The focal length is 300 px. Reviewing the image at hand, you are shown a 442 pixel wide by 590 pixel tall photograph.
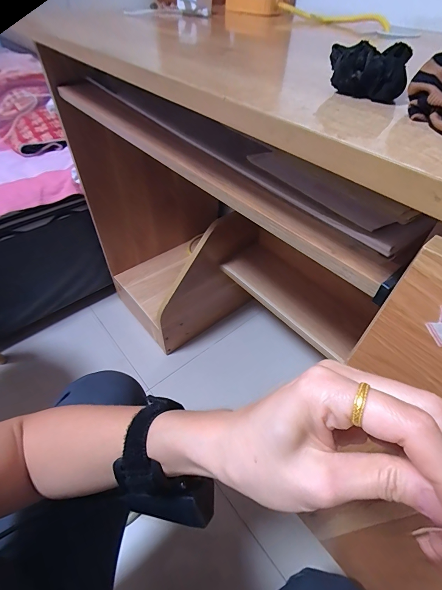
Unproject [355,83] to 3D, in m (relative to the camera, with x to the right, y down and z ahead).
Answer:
(0.098, -0.153, 0.217)

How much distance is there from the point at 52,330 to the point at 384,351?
3.453 feet

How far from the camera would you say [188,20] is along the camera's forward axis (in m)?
0.573

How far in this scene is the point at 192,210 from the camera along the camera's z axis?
1.008 m

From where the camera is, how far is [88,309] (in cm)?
106.1

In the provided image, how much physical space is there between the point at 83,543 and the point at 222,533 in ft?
1.116

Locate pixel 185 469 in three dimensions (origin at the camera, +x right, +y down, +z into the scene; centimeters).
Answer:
(-2.3, 11.5, 19.7)

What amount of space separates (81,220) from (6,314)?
0.359 meters

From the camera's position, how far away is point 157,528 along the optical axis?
654 millimetres

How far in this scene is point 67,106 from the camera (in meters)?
0.525

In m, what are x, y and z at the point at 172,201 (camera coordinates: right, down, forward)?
(-0.148, -0.285, 0.910)

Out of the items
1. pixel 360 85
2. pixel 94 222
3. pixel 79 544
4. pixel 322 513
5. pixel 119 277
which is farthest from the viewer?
pixel 119 277

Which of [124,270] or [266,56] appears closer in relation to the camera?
[266,56]

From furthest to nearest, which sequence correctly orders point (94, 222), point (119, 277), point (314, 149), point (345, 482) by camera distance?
point (119, 277)
point (94, 222)
point (314, 149)
point (345, 482)

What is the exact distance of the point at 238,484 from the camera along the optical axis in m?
0.158

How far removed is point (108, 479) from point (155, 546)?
21.90 inches

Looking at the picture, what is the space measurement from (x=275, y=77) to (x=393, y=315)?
846mm

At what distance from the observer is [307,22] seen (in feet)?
1.884

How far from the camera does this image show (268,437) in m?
0.152

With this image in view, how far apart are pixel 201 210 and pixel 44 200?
18.61 inches

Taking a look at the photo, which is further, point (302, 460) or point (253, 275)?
point (253, 275)

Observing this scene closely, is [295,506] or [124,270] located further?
[124,270]

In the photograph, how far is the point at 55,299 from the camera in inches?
37.95
